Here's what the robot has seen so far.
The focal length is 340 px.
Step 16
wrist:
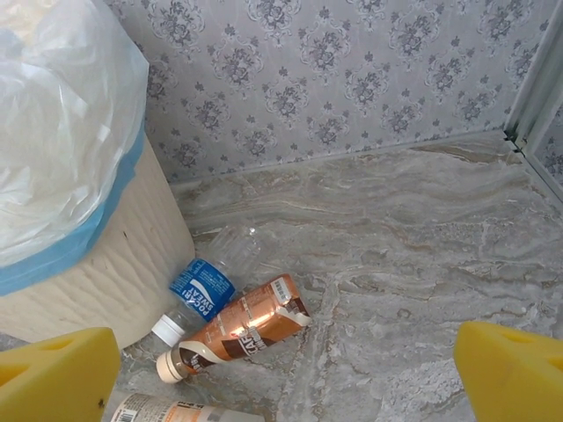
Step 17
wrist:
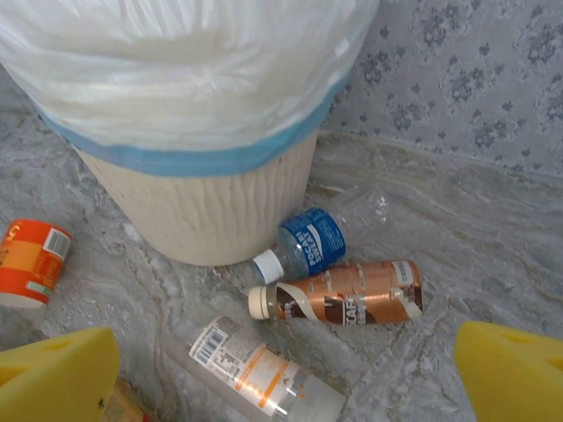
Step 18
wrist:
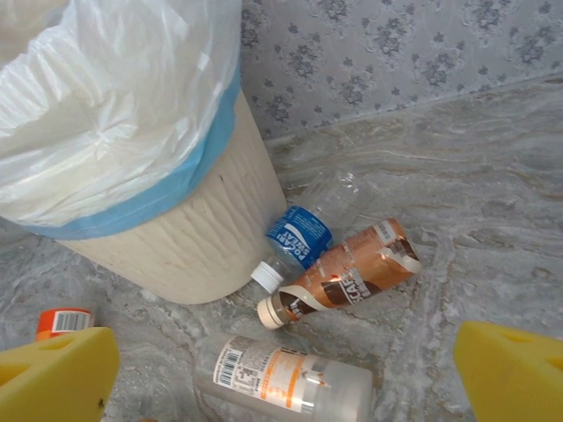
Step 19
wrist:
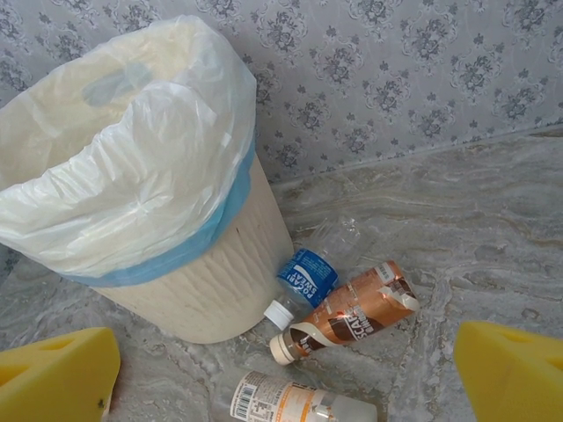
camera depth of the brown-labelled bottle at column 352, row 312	347 mm
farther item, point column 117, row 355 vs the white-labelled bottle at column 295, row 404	The white-labelled bottle at column 295, row 404
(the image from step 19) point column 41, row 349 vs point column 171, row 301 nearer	Point column 41, row 349
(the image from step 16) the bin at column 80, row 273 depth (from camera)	271 mm
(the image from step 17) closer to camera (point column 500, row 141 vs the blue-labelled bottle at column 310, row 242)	The blue-labelled bottle at column 310, row 242
